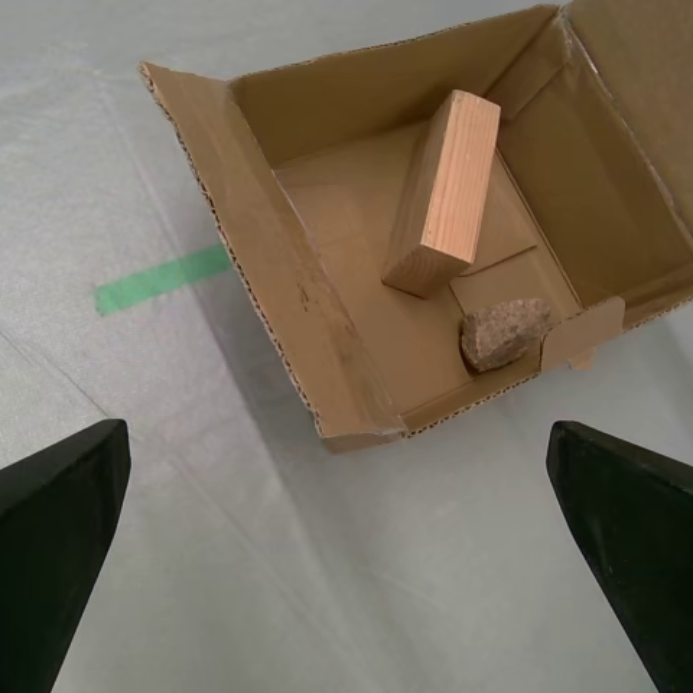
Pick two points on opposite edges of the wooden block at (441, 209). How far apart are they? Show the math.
Physical size: about 13.9 cm
Edges: (420, 296), (471, 94)
Size in the image = sqrt((471 - 420)^2 + (296 - 94)^2) = 208 px
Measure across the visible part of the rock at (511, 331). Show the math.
Physical size: about 6.5 cm
Edges: (463, 347), (549, 319)
Size in the image = sqrt((549 - 463)^2 + (347 - 319)^2) = 90 px
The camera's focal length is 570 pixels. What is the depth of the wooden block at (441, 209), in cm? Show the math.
Depth = focal length * physical size / size in the image = 570 * 13.9 / 208 = 38.1 cm
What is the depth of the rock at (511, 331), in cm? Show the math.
Depth = focal length * physical size / size in the image = 570 * 6.5 / 90 = 41.2 cm
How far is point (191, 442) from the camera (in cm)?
34.9
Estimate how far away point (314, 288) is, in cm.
25.2
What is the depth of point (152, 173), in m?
0.390
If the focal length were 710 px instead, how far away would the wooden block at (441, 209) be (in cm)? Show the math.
Depth = focal length * physical size / size in the image = 710 * 13.9 / 208 = 47.4 cm
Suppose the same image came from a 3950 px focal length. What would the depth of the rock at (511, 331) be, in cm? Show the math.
Depth = focal length * physical size / size in the image = 3950 * 6.5 / 90 = 285.3 cm
